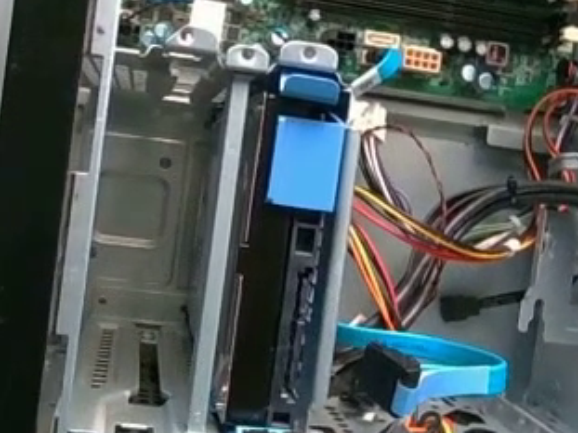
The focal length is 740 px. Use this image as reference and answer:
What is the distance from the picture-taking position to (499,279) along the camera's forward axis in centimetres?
39.8

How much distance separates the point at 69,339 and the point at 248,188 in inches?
2.63

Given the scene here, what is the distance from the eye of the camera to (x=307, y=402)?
23.2 centimetres

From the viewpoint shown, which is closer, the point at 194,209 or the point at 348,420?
the point at 348,420

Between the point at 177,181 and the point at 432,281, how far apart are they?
130mm

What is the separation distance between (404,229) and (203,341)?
0.119 meters

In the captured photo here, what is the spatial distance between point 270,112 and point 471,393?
0.314 ft

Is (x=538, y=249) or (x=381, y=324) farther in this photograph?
(x=538, y=249)

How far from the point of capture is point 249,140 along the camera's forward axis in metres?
0.220

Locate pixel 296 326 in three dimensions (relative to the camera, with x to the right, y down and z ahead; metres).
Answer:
(0.002, 0.033, 0.226)

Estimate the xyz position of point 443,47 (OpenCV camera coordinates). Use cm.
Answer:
(7.5, -8.3, 36.3)

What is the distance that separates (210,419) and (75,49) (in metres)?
0.120

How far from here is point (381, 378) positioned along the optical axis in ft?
0.628

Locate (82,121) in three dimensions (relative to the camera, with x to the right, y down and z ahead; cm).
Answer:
(-5.7, -2.6, 19.7)

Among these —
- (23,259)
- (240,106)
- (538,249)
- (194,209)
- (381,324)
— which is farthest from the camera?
(194,209)

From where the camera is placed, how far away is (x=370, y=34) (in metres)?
0.353

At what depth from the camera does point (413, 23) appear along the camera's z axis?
0.359 m

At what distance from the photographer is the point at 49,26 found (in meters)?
0.183

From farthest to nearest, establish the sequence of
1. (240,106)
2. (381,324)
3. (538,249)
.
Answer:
(538,249) → (381,324) → (240,106)

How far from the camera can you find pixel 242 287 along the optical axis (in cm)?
22.1

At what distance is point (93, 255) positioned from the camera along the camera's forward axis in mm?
357

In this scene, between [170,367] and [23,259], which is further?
[170,367]

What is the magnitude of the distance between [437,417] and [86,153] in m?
0.134
